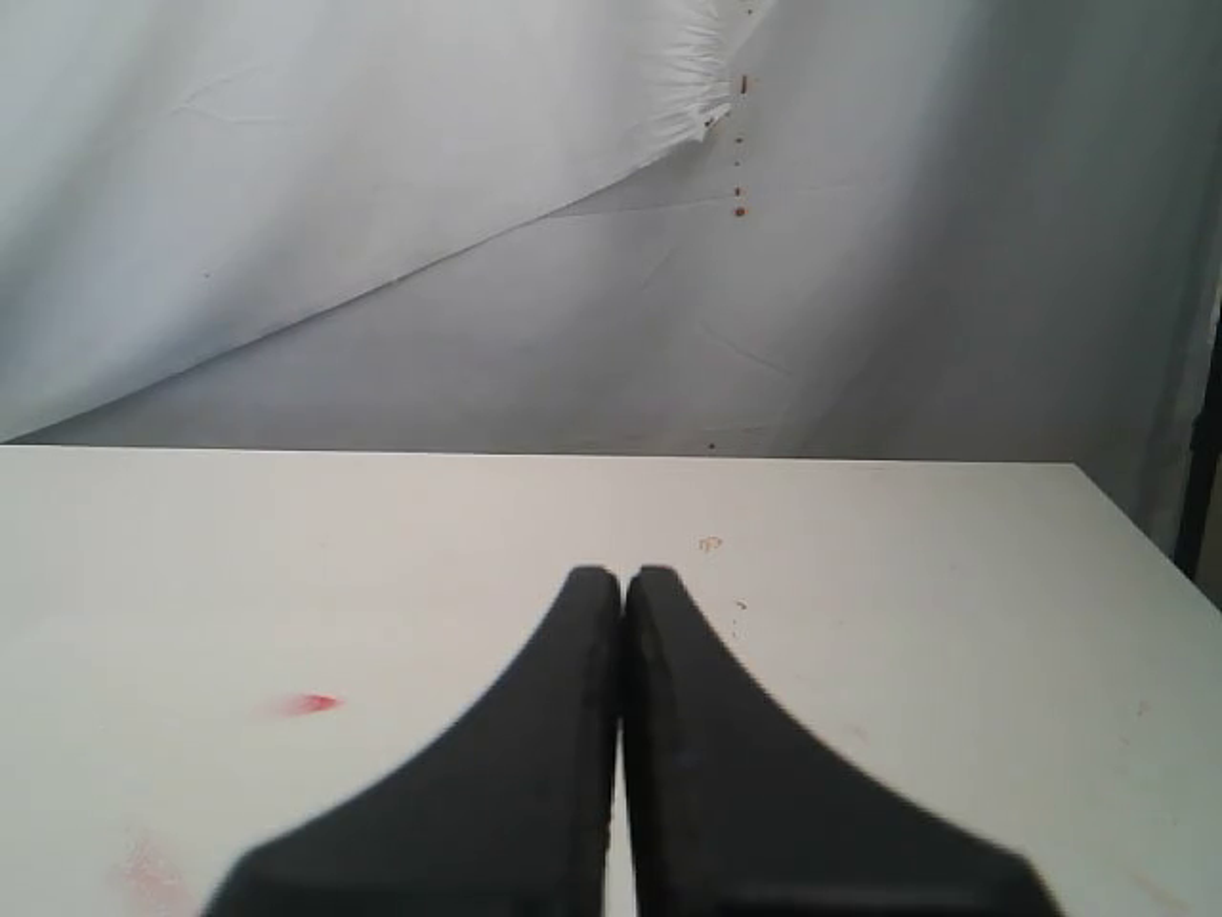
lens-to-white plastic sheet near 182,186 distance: 36 inches.
